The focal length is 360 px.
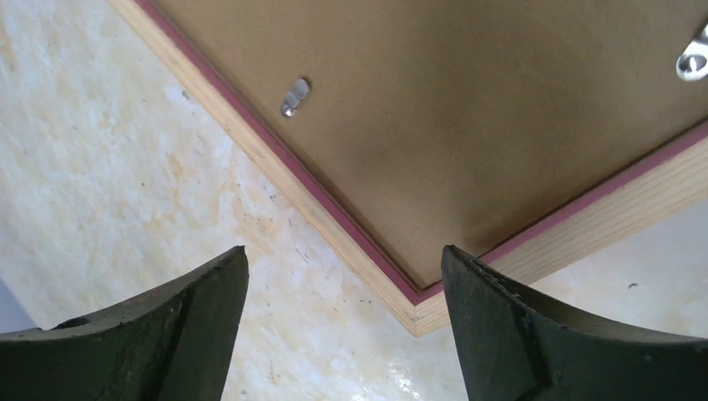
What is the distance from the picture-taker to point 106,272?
398mm

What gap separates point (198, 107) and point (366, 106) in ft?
0.404

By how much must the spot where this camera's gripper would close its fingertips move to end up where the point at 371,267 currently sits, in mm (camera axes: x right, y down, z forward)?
(12, 11, 24)

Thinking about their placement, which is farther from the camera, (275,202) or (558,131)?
(275,202)

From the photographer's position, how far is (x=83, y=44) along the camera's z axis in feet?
0.816

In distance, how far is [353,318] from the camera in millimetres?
226

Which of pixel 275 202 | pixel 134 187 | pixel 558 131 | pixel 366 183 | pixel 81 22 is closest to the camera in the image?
pixel 558 131

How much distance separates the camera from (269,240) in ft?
0.772

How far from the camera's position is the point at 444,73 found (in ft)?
0.423

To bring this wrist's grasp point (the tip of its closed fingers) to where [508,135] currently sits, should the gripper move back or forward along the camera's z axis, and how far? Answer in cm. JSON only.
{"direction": "back", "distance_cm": 2.1}

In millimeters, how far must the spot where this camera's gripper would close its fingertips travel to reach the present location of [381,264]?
30

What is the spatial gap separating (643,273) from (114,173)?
0.355 meters

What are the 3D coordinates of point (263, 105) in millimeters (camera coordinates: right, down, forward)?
(-43, -46, 172)

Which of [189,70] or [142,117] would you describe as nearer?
[189,70]

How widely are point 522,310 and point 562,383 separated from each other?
2.0 centimetres

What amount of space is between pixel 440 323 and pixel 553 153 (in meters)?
0.094

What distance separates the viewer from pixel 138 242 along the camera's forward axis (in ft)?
1.081

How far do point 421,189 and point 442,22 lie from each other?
0.207 ft

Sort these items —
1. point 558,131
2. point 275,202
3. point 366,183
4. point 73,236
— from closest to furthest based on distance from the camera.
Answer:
point 558,131, point 366,183, point 275,202, point 73,236

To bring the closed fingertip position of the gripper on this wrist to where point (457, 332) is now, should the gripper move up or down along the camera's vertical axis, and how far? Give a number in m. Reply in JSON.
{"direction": "down", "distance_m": 0.026}

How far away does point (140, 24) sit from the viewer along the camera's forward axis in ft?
0.600

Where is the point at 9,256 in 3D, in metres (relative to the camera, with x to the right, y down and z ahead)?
(-0.548, 0.084, 0.567)

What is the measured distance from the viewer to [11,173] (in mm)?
417

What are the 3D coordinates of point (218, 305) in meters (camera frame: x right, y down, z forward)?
(-0.043, 0.032, 0.113)

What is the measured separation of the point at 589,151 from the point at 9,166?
558mm

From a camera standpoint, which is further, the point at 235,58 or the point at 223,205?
the point at 223,205

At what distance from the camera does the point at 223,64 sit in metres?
0.173
